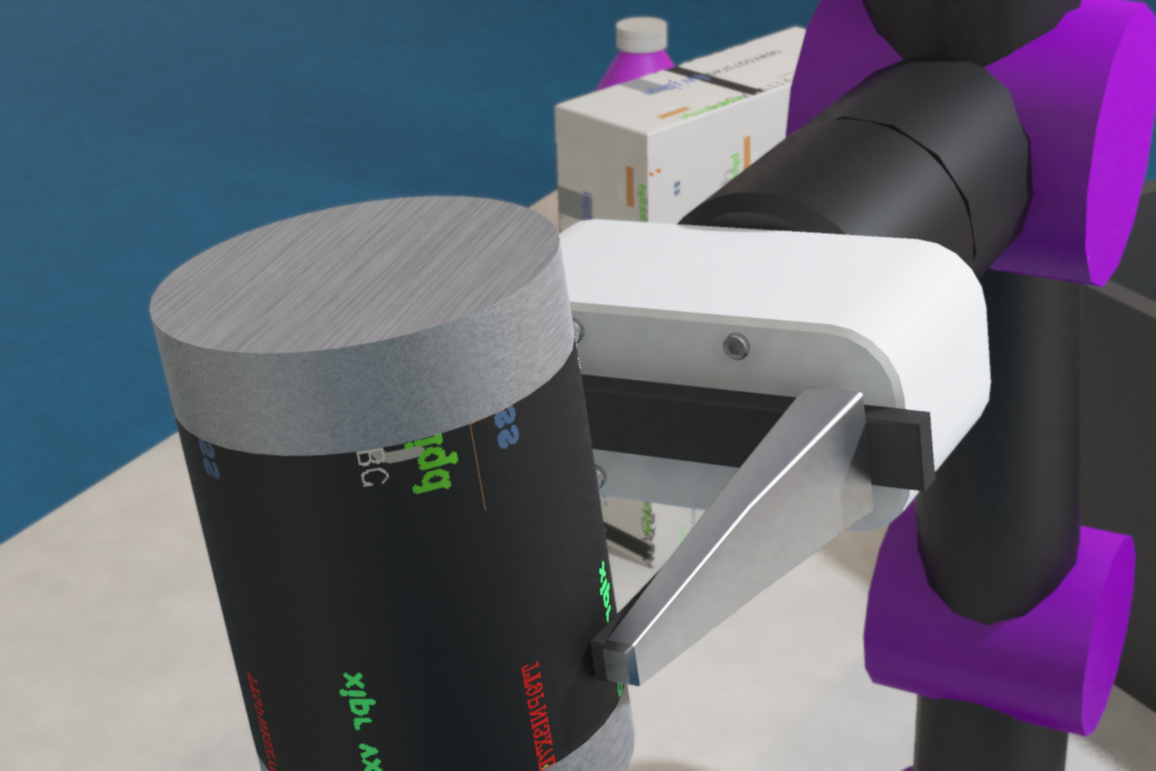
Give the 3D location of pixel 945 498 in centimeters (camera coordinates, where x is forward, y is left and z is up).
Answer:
(62.8, -11.3, -3.5)

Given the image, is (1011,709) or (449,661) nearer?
(449,661)

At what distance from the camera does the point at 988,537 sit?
629 mm

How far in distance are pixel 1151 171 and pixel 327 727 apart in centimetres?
325.9

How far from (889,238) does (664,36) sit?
0.86 meters

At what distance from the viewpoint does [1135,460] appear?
81.5 centimetres

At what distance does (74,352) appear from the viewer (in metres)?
2.85

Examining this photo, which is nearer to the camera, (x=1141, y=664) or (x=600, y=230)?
(x=600, y=230)

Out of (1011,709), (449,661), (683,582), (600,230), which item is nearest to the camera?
(449,661)

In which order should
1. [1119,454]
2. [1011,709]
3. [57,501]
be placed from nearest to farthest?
[1011,709], [1119,454], [57,501]

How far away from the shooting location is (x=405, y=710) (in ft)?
0.94

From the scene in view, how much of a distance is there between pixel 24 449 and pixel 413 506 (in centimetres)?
241.5

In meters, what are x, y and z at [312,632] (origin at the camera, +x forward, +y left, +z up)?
(0.285, 0.037, -0.034)

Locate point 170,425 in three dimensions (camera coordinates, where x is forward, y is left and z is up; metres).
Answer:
(2.640, 0.526, -0.052)

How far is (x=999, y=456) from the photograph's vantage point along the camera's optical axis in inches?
23.87

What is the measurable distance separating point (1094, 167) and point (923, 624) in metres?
0.24

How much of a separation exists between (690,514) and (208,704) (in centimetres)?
24.2

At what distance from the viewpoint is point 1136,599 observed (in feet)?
2.74

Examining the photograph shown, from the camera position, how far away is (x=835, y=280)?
1.213 feet

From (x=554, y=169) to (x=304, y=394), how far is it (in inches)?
126.31

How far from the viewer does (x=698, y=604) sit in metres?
0.31

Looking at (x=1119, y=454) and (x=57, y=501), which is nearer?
(x=1119, y=454)

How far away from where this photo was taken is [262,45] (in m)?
4.15
